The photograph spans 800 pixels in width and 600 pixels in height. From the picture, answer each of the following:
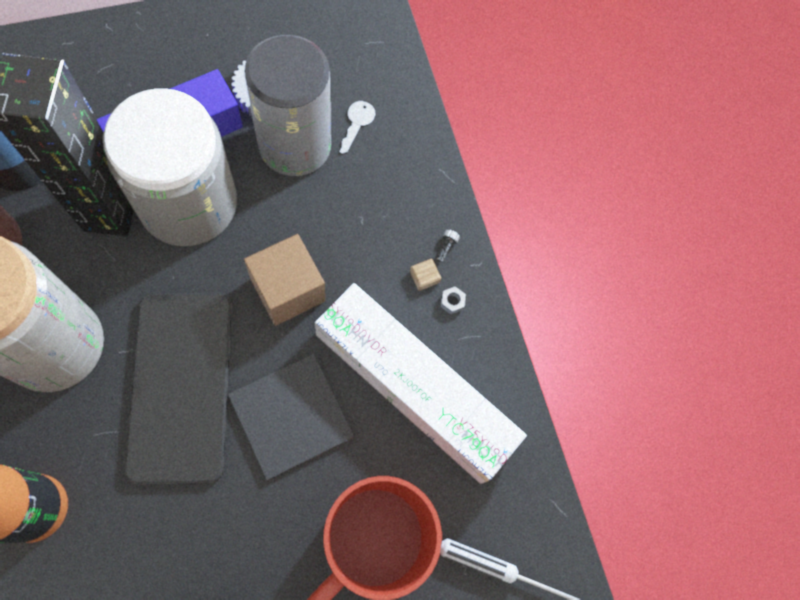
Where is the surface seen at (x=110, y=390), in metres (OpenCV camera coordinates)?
(-0.237, 0.074, 0.612)

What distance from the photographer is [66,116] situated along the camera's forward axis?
0.499m

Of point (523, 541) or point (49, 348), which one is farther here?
point (523, 541)

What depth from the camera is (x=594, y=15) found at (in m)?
1.667

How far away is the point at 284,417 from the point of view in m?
0.610

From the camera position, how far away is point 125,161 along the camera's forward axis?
0.545m

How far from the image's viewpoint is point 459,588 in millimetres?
587

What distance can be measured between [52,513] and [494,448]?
0.335 meters

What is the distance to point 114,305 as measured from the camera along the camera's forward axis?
63.4 centimetres

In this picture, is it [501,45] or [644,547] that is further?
[501,45]

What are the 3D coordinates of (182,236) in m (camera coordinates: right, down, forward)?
(-0.183, -0.054, 0.629)

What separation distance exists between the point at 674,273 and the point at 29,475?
4.159 ft

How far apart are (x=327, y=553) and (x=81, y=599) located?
0.214 m

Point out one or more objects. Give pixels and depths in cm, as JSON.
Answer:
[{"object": "cube", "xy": [286, 279], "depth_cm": 60.2}, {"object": "box", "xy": [61, 141], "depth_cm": 49.7}]

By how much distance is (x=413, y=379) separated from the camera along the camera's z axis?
1.949ft

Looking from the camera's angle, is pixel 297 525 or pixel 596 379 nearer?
pixel 297 525

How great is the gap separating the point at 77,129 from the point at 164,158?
0.061 metres

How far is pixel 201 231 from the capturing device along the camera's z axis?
2.067ft
